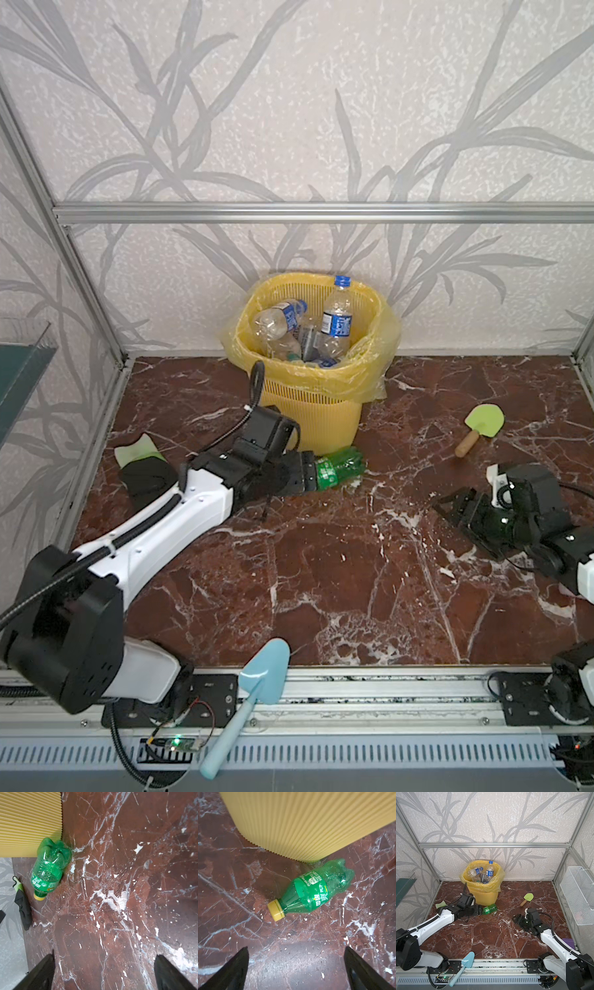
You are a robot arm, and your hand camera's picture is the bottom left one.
Query: How much more must the gripper move forward for its fingers to be level with the green bottle near column 51, row 866?
Result: About 181mm, forward only.
Query: In the picture from the camera on the wrist, what's the up/down difference between the green bottle near column 51, row 866 and the gripper's direction line?
Result: Offset is 8mm up.
Query: Tell me whether the green bottle near column 51, row 866 is left or right of the end effector.
Result: I'm going with left.
